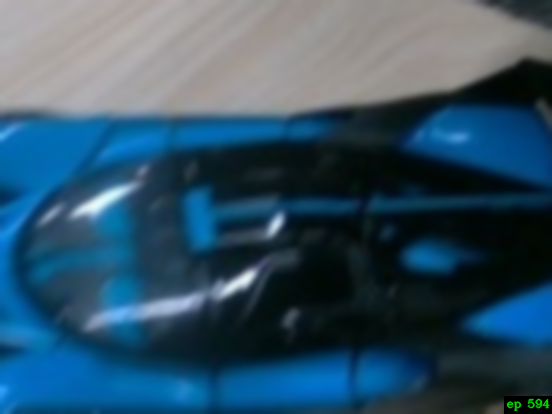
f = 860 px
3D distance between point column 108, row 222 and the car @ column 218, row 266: 2 centimeters
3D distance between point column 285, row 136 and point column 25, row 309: 6 centimeters
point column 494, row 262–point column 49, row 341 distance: 8 centimeters
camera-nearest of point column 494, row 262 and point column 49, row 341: point column 49, row 341
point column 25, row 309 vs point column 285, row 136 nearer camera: point column 25, row 309
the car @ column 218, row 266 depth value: 15 centimeters
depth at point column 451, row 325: 15 centimeters
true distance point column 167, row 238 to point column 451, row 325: 5 centimeters
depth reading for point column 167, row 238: 15 centimeters
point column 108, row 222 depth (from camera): 15 centimeters
